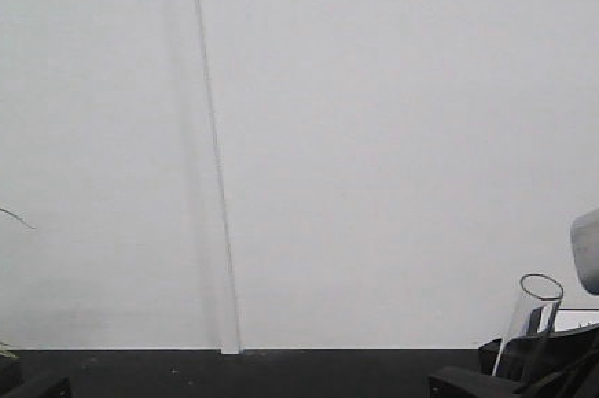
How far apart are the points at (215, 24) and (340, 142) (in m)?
0.205
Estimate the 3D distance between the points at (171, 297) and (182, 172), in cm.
18.8
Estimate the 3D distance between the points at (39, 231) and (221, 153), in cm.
28.8
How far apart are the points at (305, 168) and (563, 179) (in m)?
0.343
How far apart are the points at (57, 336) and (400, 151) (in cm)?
58.4
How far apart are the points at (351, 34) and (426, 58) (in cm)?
9.6
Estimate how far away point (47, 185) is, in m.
0.905
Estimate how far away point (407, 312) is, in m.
0.986
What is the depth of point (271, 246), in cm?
94.0
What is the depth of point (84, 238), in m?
0.943
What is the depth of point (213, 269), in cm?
94.7
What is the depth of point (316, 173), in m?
0.895
